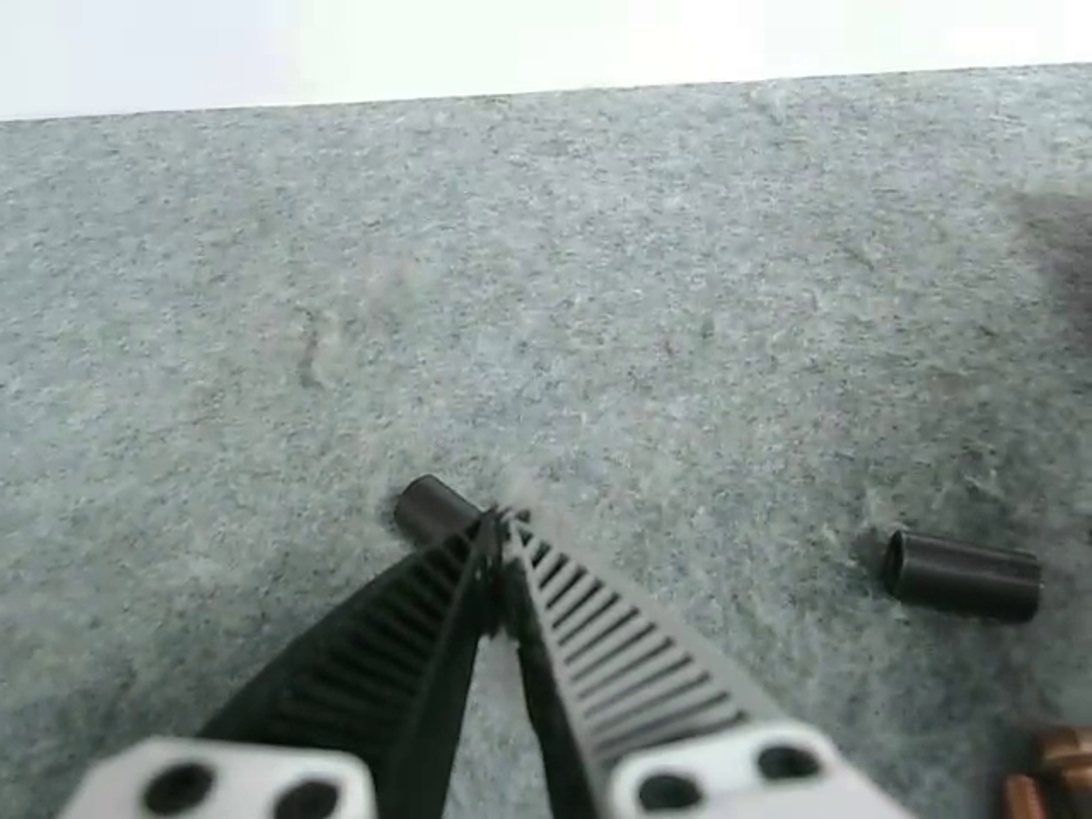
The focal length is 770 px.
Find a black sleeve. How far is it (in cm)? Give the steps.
Position in the image: (430, 505)
Edges: (407, 539), (454, 492)
Span in pixels = √((454 − 407)² + (539 − 492)²) = 66 px
Real span ≈ 1.9 cm
Distance = focal length × real span / span in pixels = 770 × 1.9 / 66 = 22.2 cm
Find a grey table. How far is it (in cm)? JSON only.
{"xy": [683, 307], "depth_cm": 28.9}
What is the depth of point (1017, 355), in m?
0.263
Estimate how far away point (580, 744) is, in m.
0.079
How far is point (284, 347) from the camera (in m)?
0.283
